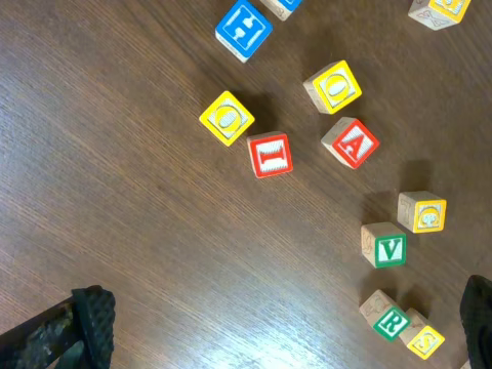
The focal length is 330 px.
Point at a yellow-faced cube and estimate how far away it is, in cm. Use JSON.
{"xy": [226, 118], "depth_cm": 24.9}
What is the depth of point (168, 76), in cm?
26.3
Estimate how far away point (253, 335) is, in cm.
33.4
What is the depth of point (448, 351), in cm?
5.8
